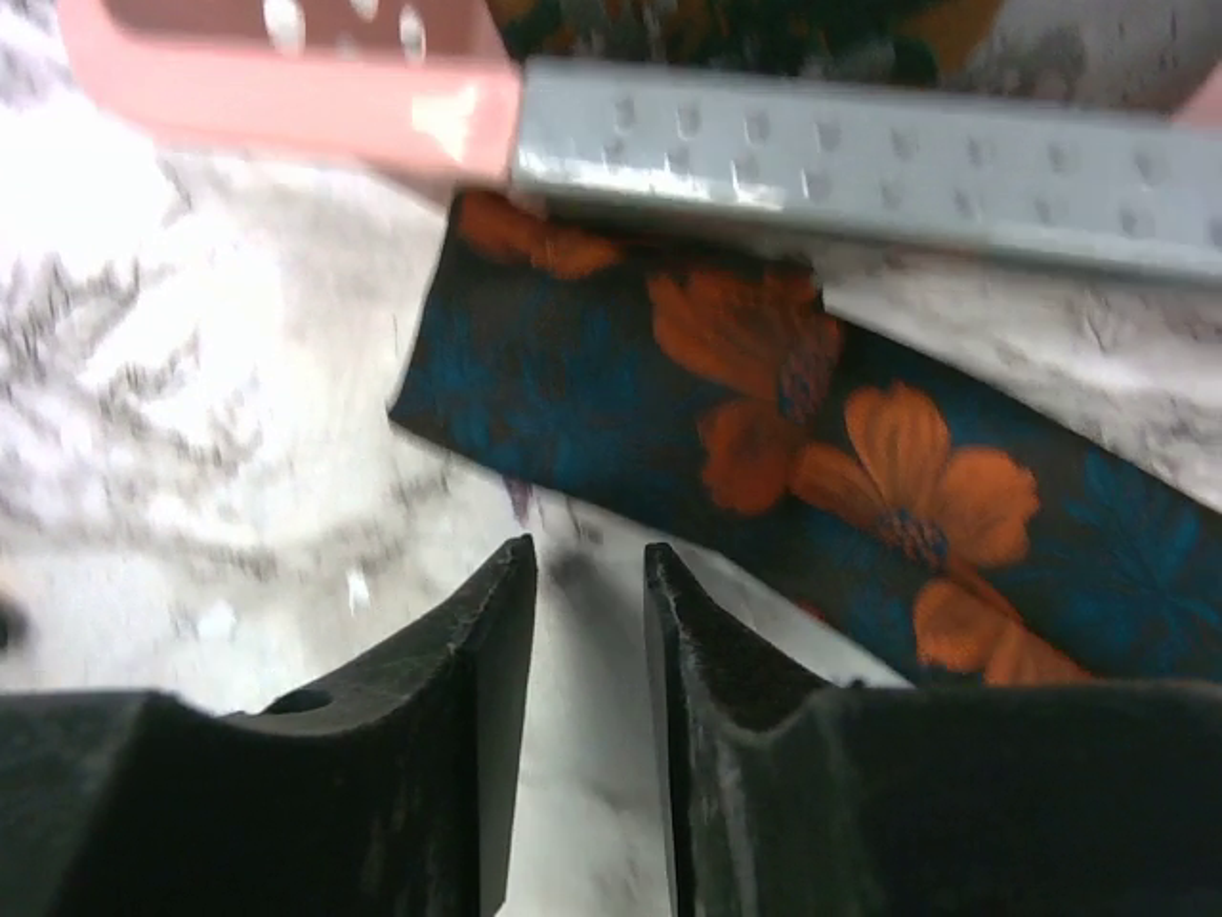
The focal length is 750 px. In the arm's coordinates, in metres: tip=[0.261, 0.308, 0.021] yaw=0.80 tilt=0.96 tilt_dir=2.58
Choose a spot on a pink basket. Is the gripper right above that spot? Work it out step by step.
Pink basket: at (287, 86)
Spot straight below the gripper: (599, 559)
Error right in the picture ≈ -0.007 m
Error up in the picture ≈ 0.056 m
Picture right, in the arm's axes = (cos(yaw), sin(yaw)) = (cos(0.80), sin(0.80)) = (0.697, 0.717)
Picture up, in the arm's axes = (-sin(yaw), cos(yaw)) = (-0.717, 0.697)
Move = error right * picture right + error up * picture up = -0.007 * (0.697, 0.717) + 0.056 * (-0.717, 0.697) = (-0.045, 0.034) m
Target = tip + move = (0.261, 0.308) + (-0.045, 0.034) = (0.216, 0.342) m
Length of the move = sqrt((-0.045)^2 + 0.034^2) = 0.056 m
Lined up (within 0.02 m)? 0.056 >= 0.02, so no
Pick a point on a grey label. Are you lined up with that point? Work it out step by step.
Grey label: at (860, 153)
Spot straight below the gripper: (599, 559)
Error right in the picture ≈ 0.052 m
Error up in the picture ≈ 0.040 m
Picture right, in the arm's axes = (cos(yaw), sin(yaw)) = (cos(0.80), sin(0.80)) = (0.697, 0.717)
Picture up, in the arm's axes = (-sin(yaw), cos(yaw)) = (-0.717, 0.697)
Move = error right * picture right + error up * picture up = 0.052 * (0.697, 0.717) + 0.040 * (-0.717, 0.697) = (0.008, 0.065) m
Target = tip + move = (0.261, 0.308) + (0.008, 0.065) = (0.269, 0.373) m
Length of the move = sqrt(0.008^2 + 0.065^2) = 0.065 m
Lined up (within 0.02 m)? 0.065 >= 0.02, so no
